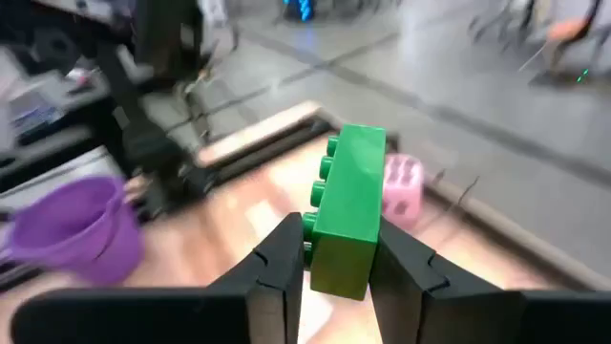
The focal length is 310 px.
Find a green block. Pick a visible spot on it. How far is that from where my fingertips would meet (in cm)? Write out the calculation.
Where the fingertips would meet: at (336, 226), depth ≈ 10.9 cm
Green block: at (342, 228), depth ≈ 9.1 cm
Ahead = object depth - fingertip depth = 9.1 - 10.9 = -1.8 cm
Right of the fingertips ≈ 0.0 cm
Down from the fingertips ≈ -0.3 cm
Distance = √(ahead² + right² + down²) = √((-1.8)² + 0.0² + (-0.3)²) = 1.8 cm
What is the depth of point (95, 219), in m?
0.55
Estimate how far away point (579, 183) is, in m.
1.65
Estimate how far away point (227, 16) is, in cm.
536.1
